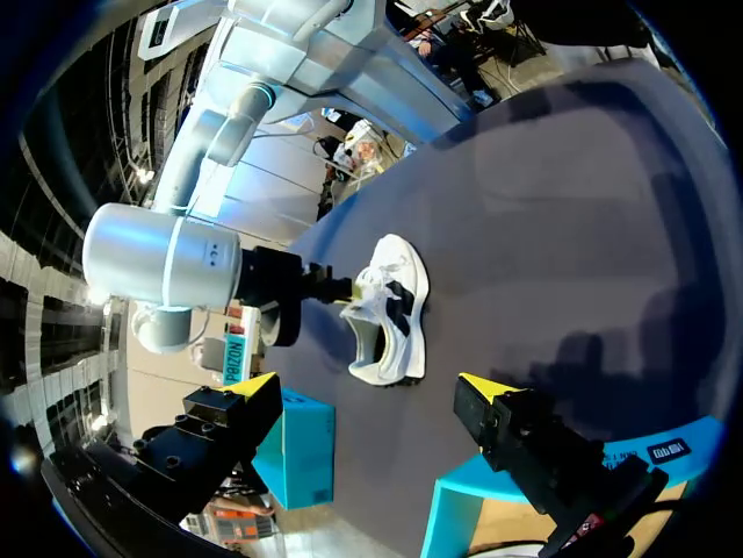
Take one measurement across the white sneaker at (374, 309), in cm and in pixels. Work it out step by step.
True size ≈ 13.3 cm
Edge pixels: (344, 308), (421, 312)
Size in the image = √((421 − 344)² + (312 − 308)²) = 77 px
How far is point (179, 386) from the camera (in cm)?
174.8
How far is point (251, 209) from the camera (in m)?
2.217
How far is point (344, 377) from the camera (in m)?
0.574
